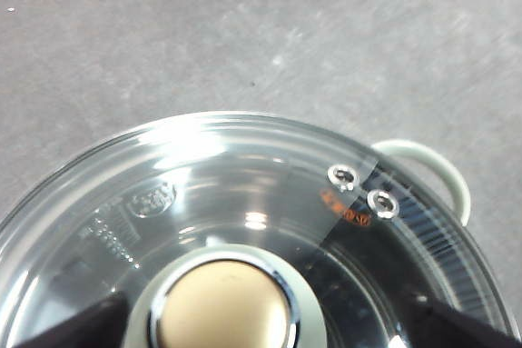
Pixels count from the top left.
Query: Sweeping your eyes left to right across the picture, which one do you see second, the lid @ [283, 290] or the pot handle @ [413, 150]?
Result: The pot handle.
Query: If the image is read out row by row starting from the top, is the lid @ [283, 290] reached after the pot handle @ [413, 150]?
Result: Yes.
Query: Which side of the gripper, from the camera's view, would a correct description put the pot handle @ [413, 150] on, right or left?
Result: Right.
